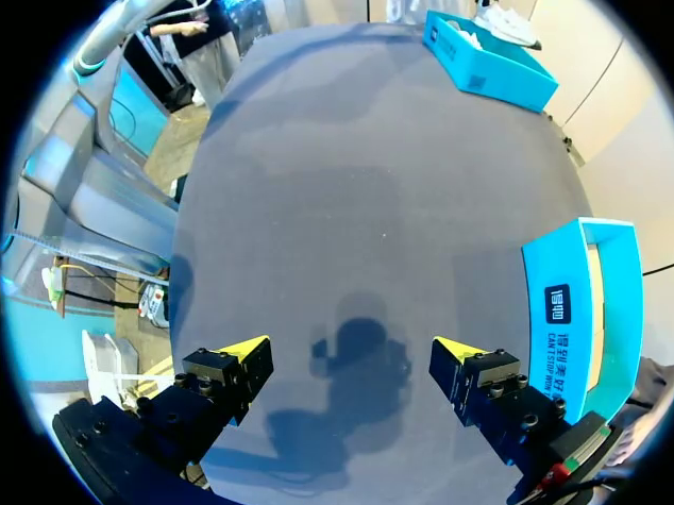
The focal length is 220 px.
which one is more distant the point at (213, 333) or the point at (310, 152)
Answer in a sentence. -> The point at (310, 152) sits farther back.
The point at (268, 100) — depth in centimeters? Tell me briefly. -> Maybe 43.0cm.
How much distance separates the camera from the point at (265, 174) in centimeters? Tell me briefly. -> Roughly 37.0cm.
